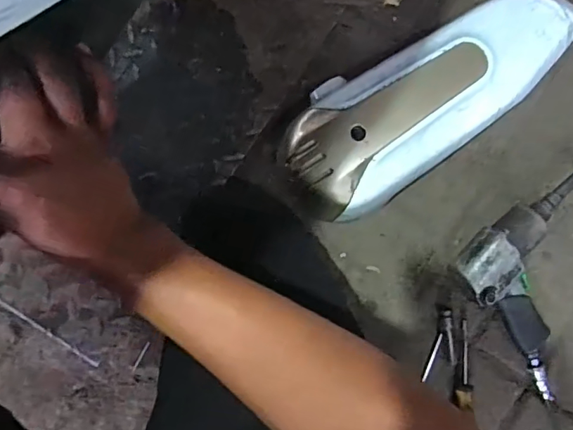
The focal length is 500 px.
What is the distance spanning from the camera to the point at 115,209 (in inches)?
13.99

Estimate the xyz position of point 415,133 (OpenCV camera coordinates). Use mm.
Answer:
(175, -110, 659)

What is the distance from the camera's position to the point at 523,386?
27.64 inches

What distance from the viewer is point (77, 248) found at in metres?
0.344

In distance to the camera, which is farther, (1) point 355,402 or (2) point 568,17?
(2) point 568,17

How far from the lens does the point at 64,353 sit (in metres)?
0.713

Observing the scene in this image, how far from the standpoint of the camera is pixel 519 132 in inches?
29.11

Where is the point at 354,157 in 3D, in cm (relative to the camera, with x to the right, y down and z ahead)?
(9.0, -7.6, 64.9)

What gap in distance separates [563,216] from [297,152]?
0.401 metres

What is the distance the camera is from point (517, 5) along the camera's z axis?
682 millimetres

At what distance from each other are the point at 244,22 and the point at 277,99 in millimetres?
120

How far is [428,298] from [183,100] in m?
0.458

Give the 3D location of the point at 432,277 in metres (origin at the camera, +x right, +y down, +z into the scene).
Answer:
(0.214, 0.091, 0.718)

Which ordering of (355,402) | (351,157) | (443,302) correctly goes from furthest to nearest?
1. (443,302)
2. (351,157)
3. (355,402)

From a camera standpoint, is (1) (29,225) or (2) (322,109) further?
(2) (322,109)

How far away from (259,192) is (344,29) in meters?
0.270

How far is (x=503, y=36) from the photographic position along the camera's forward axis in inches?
26.33

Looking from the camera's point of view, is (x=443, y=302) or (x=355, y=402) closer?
(x=355, y=402)

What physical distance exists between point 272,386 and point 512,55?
1.881 ft

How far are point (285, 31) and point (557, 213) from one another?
478 millimetres

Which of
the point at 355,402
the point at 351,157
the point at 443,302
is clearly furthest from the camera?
the point at 443,302

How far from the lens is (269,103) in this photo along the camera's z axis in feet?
2.403

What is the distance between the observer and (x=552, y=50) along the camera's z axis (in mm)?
680
